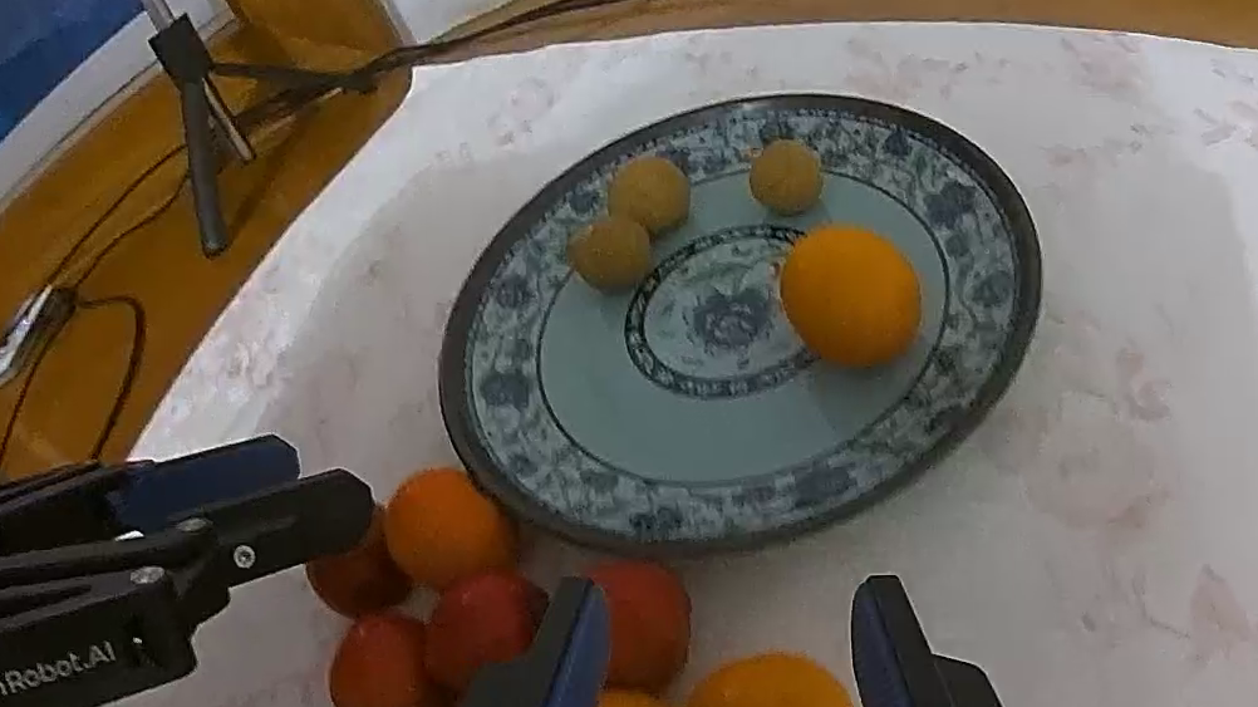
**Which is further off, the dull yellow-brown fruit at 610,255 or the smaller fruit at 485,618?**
The dull yellow-brown fruit.

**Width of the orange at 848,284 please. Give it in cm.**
3.5 cm.

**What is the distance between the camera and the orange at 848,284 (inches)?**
7.3 in.

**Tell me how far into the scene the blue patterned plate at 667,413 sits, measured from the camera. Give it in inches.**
8.2 in.

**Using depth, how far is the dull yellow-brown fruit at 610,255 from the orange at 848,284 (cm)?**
8.3 cm.

